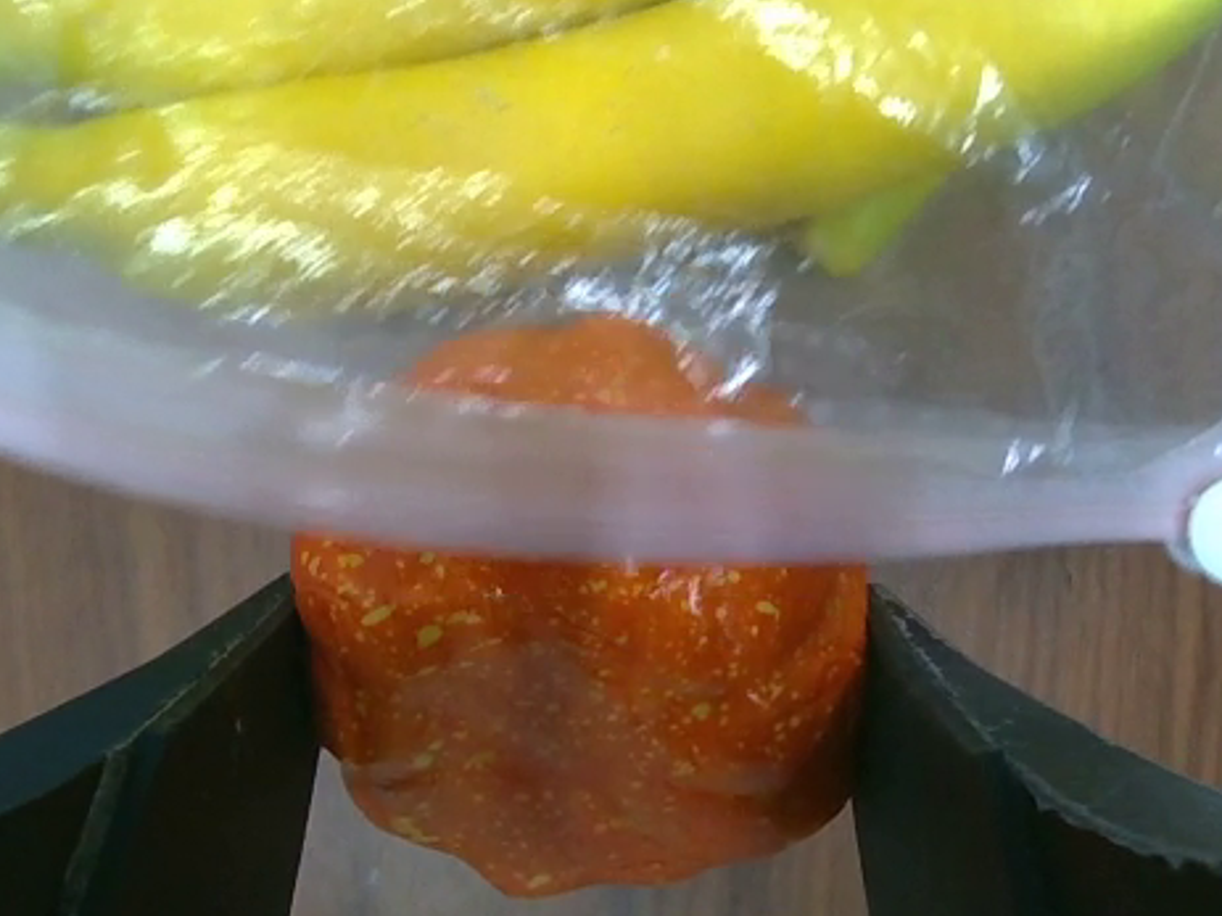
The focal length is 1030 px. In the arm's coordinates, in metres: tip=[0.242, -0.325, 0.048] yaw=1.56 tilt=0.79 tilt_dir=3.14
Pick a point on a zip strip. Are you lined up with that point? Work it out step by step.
Zip strip: at (576, 484)
Spot straight below the gripper: (588, 603)
Gap right in the picture ≈ 0.001 m
Gap up in the picture ≈ 0.021 m
Picture right, in the arm's axes = (cos(yaw), sin(yaw)) = (cos(1.56), sin(1.56)) = (0.011, 1.000)
Picture up, in the arm's axes = (-sin(yaw), cos(yaw)) = (-1.000, 0.011)
Move = gap right × picture right + gap up × picture up = 0.001 × (0.011, 1.000) + 0.021 × (-1.000, 0.011) = (-0.021, 0.001) m
Target = tip + move = (0.242, -0.325) + (-0.021, 0.001) = (0.221, -0.324) m
Length of the move = √((-0.021)² + 0.001²) = 0.021 m
Lined up (within 0.02 m)? 0.021 ≥ 0.02, so no
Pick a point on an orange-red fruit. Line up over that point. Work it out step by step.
Orange-red fruit: at (576, 769)
Spot straight below the gripper: (588, 603)
Gap right in the picture ≈ 0.000 m
Gap up in the picture ≈ -0.012 m
Picture right, in the arm's axes = (cos(yaw), sin(yaw)) = (cos(1.56), sin(1.56)) = (0.011, 1.000)
Picture up, in the arm's axes = (-sin(yaw), cos(yaw)) = (-1.000, 0.011)
Move = gap right × picture right + gap up × picture up = 0.000 × (0.011, 1.000) + (-0.012) × (-1.000, 0.011) = (0.012, 0.000) m
Target = tip + move = (0.242, -0.325) + (0.012, 0.000) = (0.254, -0.325) m
Length of the move = √(0.012² + 0.000²) = 0.012 m
Already lined up (within 0.02 m)? 0.012 < 0.02, so yes
